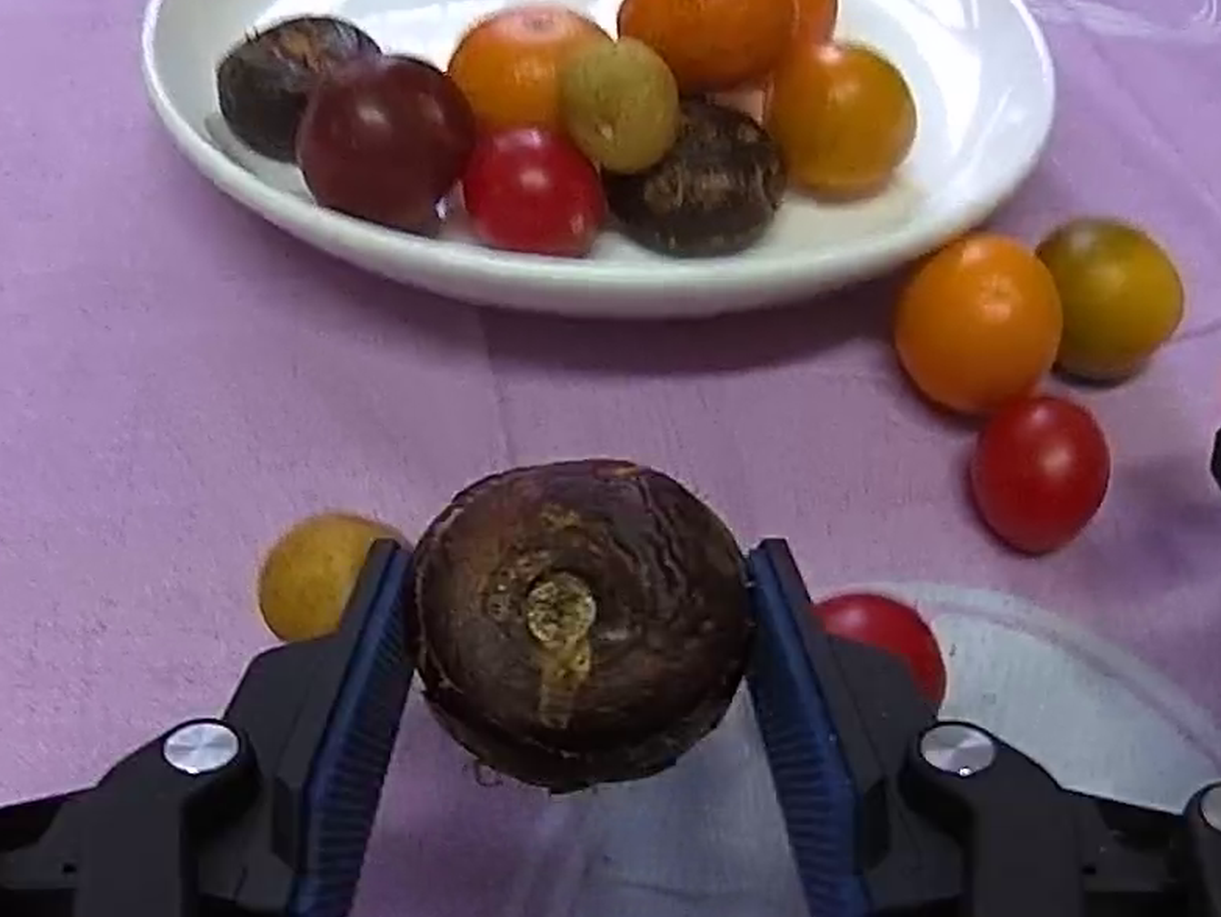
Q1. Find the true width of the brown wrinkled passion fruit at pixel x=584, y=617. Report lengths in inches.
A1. 1.5 in.

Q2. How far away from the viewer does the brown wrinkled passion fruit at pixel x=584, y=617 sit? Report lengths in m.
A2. 0.103 m.

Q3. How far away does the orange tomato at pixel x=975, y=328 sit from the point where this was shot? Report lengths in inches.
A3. 7.1 in.

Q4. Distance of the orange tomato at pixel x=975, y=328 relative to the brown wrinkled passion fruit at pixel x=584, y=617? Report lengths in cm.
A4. 11.5 cm.

